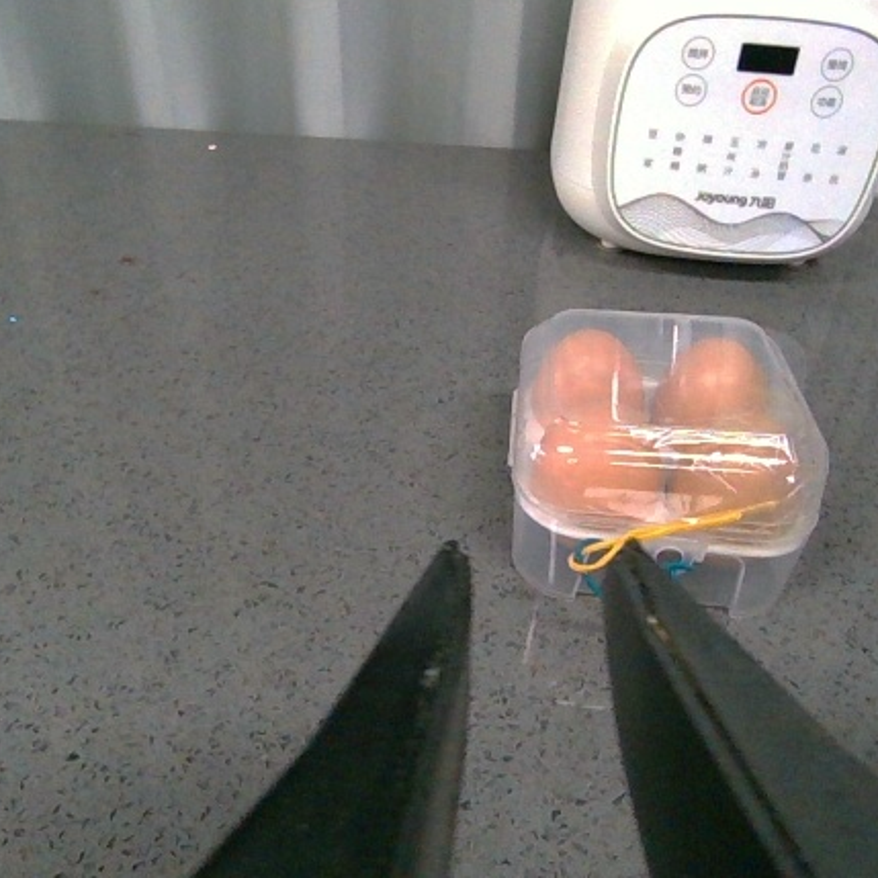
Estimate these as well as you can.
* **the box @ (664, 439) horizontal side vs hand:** right
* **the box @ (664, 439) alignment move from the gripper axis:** right by 5.7 cm, down by 7.2 cm
